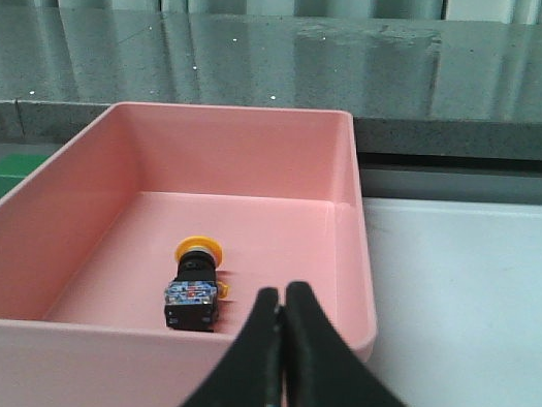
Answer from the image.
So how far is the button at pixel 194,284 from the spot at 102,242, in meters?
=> approx. 0.144 metres
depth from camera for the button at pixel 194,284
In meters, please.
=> approx. 0.373 metres
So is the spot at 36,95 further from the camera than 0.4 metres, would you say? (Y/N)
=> Y
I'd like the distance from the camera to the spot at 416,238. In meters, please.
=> approx. 0.486 metres
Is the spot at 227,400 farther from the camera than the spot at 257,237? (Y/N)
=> N
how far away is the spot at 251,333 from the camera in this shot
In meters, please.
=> approx. 0.091 metres
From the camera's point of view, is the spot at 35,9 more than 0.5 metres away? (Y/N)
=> Y
